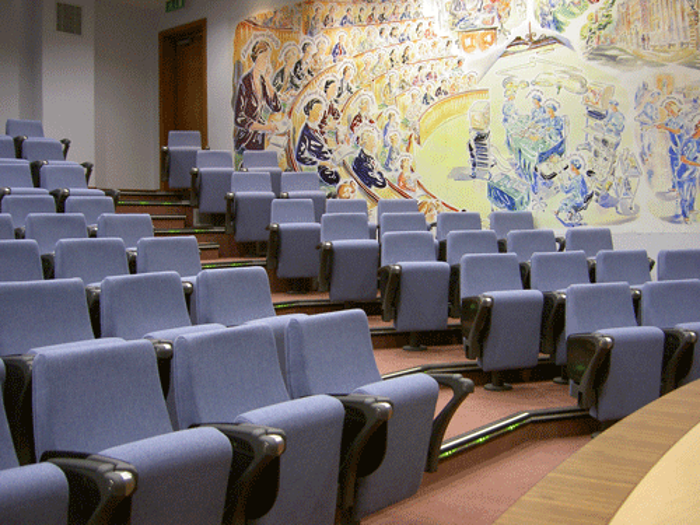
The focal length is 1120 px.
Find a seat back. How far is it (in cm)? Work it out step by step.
Position in the image: (95, 395)
Edge pixels: (32, 409), (160, 387)
Span in pixels = √((160 - 32)² + (409 - 387)²) = 130 px
Real span ≈ 48.3 cm
Depth = focal length × real span / span in pixels = 1120 × 48.3 / 130 = 416.1 cm
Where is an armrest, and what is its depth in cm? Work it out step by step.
Position in the image: (361, 441)
Edge pixels: (346, 511), (370, 395)
Span in pixels = √((370 - 346)² + (511 - 395)²) = 118 px
Real span ≈ 47.3 cm
Depth = focal length × real span / span in pixels = 1120 × 47.3 / 118 = 448.9 cm
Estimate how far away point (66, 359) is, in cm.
412.0
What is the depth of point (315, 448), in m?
4.323
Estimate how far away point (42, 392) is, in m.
4.065
